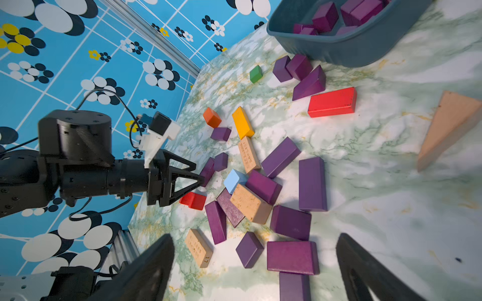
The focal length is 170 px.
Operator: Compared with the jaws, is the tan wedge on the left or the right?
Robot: Right
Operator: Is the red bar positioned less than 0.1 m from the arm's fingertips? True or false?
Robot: False
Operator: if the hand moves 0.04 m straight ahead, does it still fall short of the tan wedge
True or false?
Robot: True
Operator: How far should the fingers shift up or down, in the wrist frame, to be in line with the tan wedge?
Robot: Up by 0.044 m
